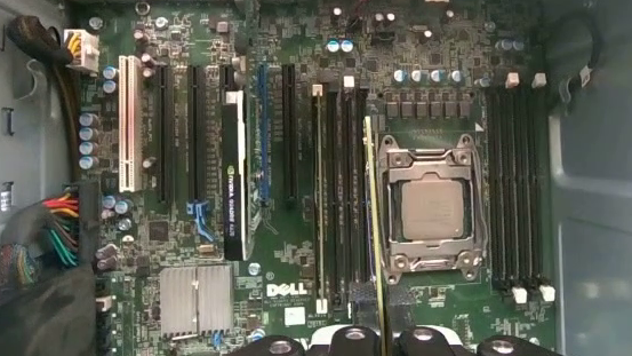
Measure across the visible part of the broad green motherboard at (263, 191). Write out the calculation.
Physical size ≈ 29.9 cm
Edges: (104, 200), (543, 176)
Apparent size = √((543 - 104)² + (200 - 176)²) = 440 px
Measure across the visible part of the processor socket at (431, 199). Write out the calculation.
Physical size ≈ 8.3 cm
Edges: (427, 149), (437, 269)
Apparent size = √((437 - 427)² + (269 - 149)²) = 120 px
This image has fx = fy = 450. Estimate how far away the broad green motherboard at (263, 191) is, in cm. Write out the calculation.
Distance = focal length × physical size / apparent size = 450 × 29.9 / 440 = 30.6 cm
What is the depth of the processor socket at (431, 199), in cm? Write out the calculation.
Distance = focal length × physical size / apparent size = 450 × 8.3 / 120 = 31.1 cm
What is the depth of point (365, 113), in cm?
31.0
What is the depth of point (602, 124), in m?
0.28
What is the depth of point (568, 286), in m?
0.31
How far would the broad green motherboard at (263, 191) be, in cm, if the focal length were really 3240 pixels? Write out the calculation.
Distance = focal length × physical size / apparent size = 3240 × 29.9 / 440 = 220.2 cm
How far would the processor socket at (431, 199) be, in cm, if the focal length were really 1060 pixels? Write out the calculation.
Distance = focal length × physical size / apparent size = 1060 × 8.3 / 120 = 73.3 cm
